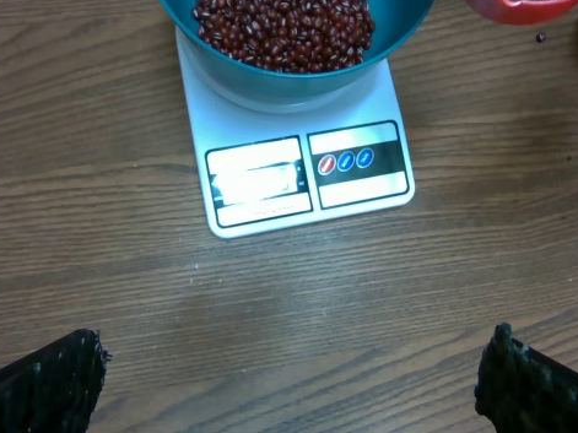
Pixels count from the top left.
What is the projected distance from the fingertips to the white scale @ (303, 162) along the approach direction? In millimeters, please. 202 mm.
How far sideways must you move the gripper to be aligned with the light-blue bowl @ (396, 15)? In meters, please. Right 0.066 m.
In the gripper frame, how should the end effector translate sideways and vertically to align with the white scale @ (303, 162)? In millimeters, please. Right 4 mm and down 21 mm.
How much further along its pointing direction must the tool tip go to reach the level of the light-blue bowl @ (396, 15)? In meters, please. 0.229 m.
